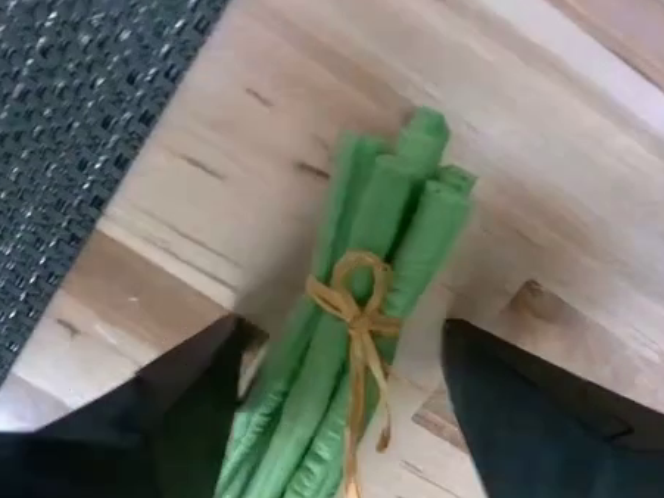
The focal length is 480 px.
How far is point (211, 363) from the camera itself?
7.9cm

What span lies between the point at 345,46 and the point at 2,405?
11.7cm

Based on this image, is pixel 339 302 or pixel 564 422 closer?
pixel 564 422

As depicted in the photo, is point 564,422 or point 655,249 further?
point 655,249

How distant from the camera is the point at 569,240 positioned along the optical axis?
0.349 feet

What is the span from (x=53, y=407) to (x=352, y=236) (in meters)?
0.085

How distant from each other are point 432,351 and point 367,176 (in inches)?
1.73

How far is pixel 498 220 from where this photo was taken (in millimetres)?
105

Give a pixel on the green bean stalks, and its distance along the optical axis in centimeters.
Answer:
(340, 363), 10.1 centimeters

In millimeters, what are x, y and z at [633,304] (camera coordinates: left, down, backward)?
(-68, 13, -110)

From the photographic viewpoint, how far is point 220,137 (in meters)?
0.099

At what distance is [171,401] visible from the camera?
0.064 metres

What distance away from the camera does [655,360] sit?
0.373ft

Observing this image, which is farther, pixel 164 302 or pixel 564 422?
pixel 164 302

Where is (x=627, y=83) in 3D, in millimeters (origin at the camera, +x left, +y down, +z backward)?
(-60, -33, -99)

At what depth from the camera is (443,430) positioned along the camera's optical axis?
0.383 ft

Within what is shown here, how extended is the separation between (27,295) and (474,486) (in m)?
0.119

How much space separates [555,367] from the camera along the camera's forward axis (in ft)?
0.265
